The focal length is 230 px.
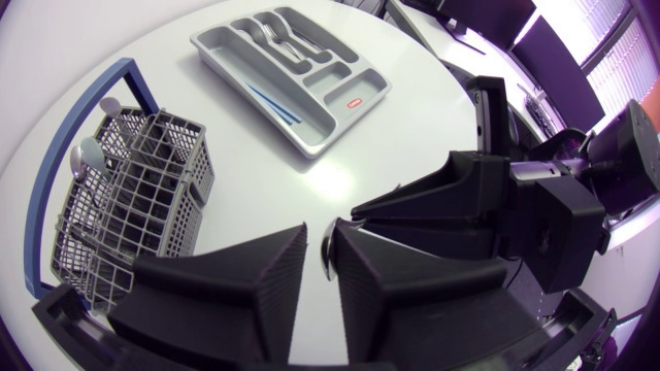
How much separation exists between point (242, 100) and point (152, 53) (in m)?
0.290

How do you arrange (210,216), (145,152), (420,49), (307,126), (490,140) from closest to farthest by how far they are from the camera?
1. (490,140)
2. (145,152)
3. (210,216)
4. (307,126)
5. (420,49)

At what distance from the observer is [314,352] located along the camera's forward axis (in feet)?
0.804

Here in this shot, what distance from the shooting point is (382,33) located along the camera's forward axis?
67.5cm

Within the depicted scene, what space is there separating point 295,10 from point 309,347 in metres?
0.692

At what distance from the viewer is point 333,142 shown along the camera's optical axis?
0.407 metres

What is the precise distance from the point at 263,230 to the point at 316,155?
0.443 ft

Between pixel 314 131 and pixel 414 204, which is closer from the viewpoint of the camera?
pixel 414 204

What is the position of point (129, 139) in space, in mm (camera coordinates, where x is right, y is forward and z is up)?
(-206, 189, 31)

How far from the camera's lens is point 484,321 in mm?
28

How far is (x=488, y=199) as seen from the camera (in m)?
0.102

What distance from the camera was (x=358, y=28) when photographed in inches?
25.36

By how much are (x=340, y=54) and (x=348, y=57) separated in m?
0.021

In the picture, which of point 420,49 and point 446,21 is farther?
point 446,21

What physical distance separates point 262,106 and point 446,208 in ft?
1.000

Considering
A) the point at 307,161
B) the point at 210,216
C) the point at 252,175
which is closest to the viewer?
the point at 210,216

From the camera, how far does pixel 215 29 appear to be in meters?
0.393

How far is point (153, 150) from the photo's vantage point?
19.4 cm

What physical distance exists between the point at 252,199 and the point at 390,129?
0.306 meters

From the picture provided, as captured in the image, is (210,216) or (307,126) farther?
(307,126)

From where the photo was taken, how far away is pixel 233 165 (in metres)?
0.338

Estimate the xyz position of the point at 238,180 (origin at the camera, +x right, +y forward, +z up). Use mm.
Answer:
(-120, 330, -19)

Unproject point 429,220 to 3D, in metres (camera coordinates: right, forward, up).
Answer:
(0.068, 0.132, -0.032)
